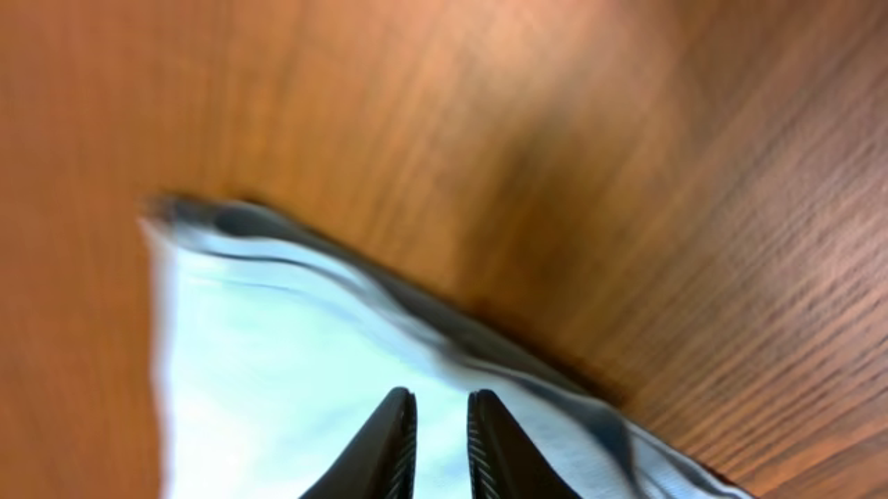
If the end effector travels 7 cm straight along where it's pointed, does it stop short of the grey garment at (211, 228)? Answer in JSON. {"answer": false}
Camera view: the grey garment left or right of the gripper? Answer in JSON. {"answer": "left"}
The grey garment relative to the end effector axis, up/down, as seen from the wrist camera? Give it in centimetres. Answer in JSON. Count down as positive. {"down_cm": -2.1}
